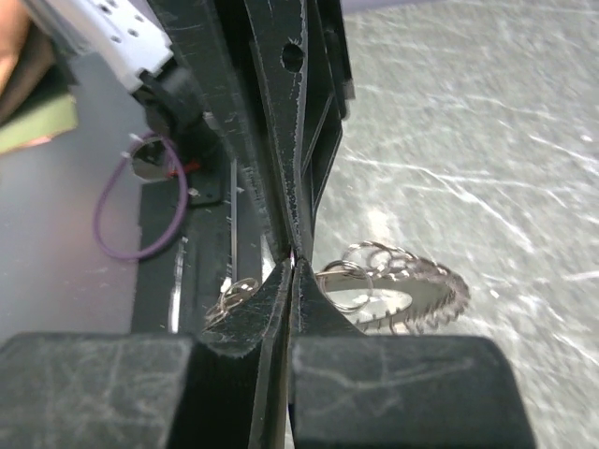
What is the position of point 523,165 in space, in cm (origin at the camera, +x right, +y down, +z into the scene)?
(27.8, -7.4, 46.7)

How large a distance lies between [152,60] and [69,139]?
27.6cm

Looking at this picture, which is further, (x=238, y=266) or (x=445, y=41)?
(x=445, y=41)

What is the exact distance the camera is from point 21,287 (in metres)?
0.461

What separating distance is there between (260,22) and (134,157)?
0.469 meters

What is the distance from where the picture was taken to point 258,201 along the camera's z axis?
0.147m

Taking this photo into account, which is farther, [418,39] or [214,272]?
[418,39]

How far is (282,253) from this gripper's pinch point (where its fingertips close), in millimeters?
9

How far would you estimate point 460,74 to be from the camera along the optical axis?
0.548 meters

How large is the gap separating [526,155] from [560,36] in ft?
0.806

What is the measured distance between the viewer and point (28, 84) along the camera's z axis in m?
0.602

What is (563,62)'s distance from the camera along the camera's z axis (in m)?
0.538

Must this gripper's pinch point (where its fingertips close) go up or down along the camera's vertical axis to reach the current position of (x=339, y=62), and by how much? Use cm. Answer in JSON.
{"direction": "up", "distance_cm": 8.6}

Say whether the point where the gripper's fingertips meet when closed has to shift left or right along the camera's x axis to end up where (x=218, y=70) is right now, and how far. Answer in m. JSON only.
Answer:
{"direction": "left", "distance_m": 0.026}

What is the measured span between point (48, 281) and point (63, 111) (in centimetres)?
29.7

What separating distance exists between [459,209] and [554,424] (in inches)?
9.32

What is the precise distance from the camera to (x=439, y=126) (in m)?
0.508

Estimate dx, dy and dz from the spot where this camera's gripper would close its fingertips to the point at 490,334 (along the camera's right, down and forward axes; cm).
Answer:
(19.8, 9.8, 23.2)

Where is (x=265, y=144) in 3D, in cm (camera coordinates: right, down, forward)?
(-1.6, -3.1, 14.6)

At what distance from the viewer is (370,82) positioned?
22.02 inches

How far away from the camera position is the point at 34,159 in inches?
21.94

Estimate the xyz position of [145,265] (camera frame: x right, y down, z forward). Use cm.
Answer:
(-19.9, 5.3, 45.4)

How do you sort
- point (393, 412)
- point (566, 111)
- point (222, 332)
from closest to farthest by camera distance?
point (393, 412) < point (222, 332) < point (566, 111)

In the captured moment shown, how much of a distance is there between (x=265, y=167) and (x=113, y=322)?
377mm

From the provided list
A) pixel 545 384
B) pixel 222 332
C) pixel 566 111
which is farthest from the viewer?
pixel 566 111

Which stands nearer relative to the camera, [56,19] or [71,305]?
[71,305]

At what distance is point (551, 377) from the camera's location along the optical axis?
357 millimetres
